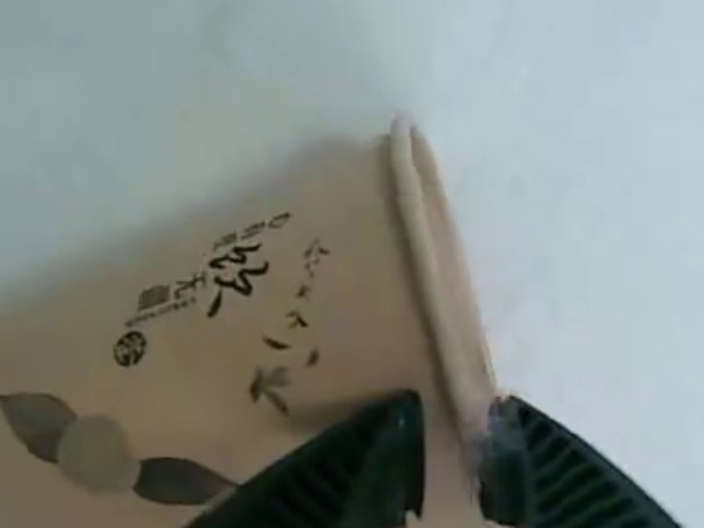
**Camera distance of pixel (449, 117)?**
Its depth is about 16.7 cm.

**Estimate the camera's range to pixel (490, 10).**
Pixel (490, 10) sits about 15.9 cm away.

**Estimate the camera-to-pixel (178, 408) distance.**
16.2 cm, roughly.

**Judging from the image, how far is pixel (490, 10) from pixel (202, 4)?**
Roughly 5.5 cm in a straight line.

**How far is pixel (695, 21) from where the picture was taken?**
Roughly 15.5 cm.

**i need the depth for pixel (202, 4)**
Roughly 16.7 cm from the viewpoint.

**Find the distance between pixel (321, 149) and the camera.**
It's about 17.5 cm away.

